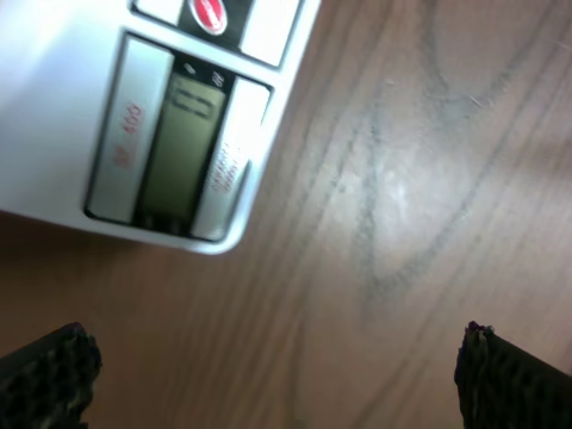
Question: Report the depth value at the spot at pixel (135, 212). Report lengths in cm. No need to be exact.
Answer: around 15 cm

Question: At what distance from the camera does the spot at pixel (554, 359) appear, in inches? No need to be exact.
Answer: around 10 in

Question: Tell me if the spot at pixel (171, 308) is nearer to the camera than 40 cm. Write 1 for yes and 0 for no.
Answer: 1

